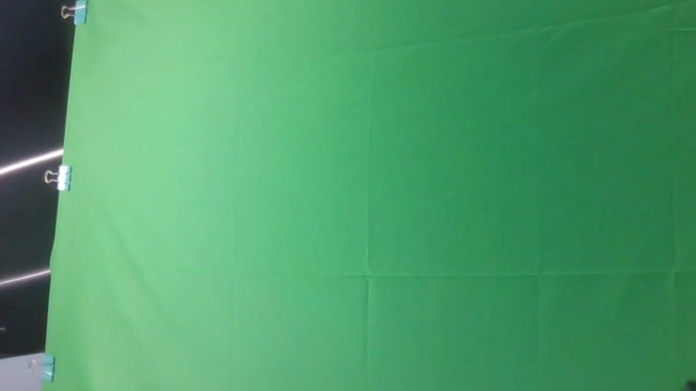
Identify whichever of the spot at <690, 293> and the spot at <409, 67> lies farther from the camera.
The spot at <409, 67>
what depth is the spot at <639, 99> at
Approximately 698 millimeters
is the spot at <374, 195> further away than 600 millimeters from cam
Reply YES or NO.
YES
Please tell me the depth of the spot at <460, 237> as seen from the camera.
Approximately 767 millimeters
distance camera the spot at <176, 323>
Approximately 924 millimeters
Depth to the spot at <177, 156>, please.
Approximately 946 millimeters
